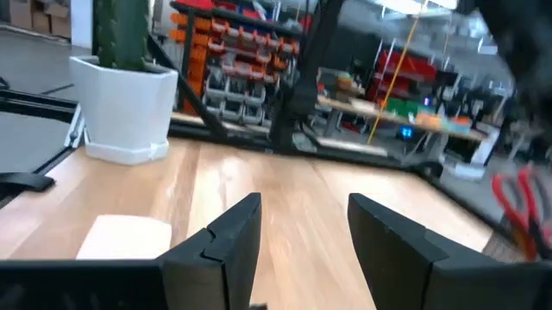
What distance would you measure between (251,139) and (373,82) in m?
4.605

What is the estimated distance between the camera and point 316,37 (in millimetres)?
521

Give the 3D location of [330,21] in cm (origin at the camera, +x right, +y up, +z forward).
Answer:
(9.9, 25.0, 51.5)

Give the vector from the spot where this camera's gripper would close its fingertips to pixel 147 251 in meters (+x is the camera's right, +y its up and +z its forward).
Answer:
(-0.136, -0.073, 0.157)

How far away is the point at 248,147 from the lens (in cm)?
60.0

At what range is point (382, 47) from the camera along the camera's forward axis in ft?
15.845

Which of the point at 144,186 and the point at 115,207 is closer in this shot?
the point at 115,207

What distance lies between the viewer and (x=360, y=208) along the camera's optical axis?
9.1 centimetres

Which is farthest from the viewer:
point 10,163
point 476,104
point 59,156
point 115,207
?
point 476,104

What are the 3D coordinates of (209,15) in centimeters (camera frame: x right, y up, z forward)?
(-53.2, 110.0, 216.5)

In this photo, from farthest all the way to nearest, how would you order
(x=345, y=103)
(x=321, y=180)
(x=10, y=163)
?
(x=345, y=103), (x=321, y=180), (x=10, y=163)

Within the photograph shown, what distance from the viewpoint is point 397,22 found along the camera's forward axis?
15.825 feet

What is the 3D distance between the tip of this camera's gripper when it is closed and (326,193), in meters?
0.396

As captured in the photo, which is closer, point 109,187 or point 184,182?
point 109,187

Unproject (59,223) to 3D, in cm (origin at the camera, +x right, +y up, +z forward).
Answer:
(-22.1, -6.8, 27.9)

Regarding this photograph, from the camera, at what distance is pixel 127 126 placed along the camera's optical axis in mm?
398

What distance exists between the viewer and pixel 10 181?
12.12 inches

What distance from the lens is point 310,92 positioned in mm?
570

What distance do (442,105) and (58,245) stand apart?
4.814m

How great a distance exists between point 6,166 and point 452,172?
450.2 cm

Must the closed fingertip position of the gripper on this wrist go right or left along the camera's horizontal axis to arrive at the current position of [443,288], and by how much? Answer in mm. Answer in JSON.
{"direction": "right", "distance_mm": 22}

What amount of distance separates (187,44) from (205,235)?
8.125 feet

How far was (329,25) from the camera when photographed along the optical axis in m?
0.517

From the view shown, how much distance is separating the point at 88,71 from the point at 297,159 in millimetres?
408

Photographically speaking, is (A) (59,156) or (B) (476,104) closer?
(A) (59,156)

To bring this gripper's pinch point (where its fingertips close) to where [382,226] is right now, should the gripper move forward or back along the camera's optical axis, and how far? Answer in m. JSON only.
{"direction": "back", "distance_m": 0.032}

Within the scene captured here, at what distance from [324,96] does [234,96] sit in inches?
32.51
